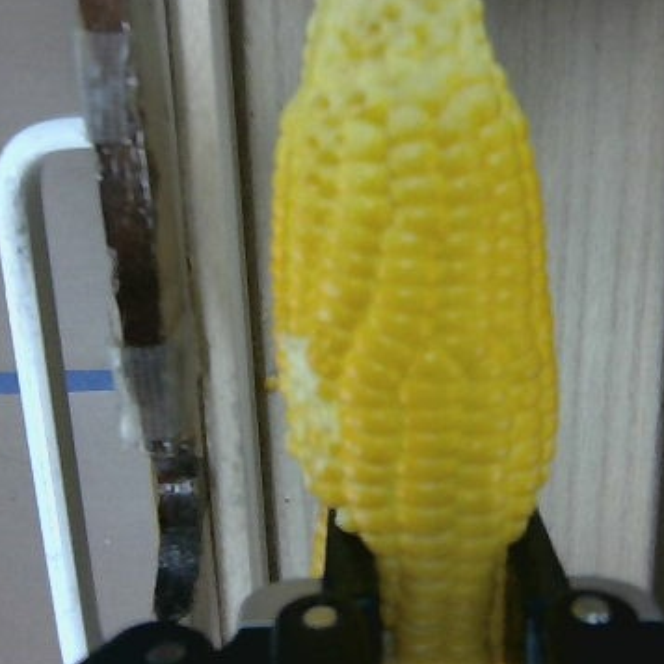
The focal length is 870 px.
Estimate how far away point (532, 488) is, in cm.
13.1
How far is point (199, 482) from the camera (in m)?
0.217
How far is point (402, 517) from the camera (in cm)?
12.5
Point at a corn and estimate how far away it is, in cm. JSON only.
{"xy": [413, 311], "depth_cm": 11.8}
